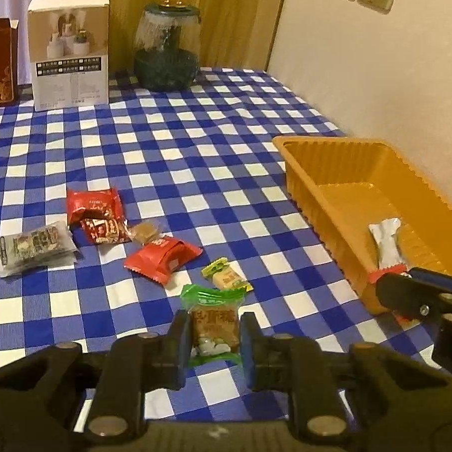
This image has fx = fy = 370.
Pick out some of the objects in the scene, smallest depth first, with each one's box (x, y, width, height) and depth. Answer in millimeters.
1. red candy packet: [124, 236, 79, 50], 345 mm
2. clear plastic snack packet: [128, 220, 33, 26], 385 mm
3. red candy packet: [66, 188, 59, 38], 396 mm
4. glass jar: [134, 0, 66, 92], 605 mm

